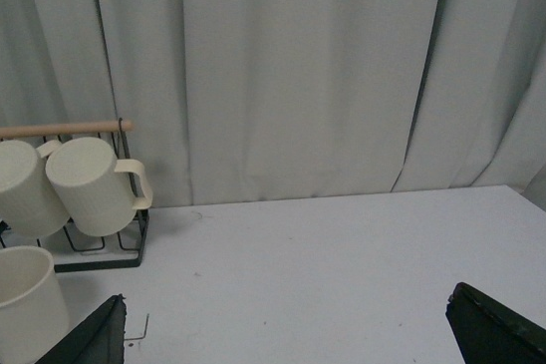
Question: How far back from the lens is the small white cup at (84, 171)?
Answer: 43 centimeters

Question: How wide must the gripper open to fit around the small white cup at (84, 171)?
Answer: 9 centimeters

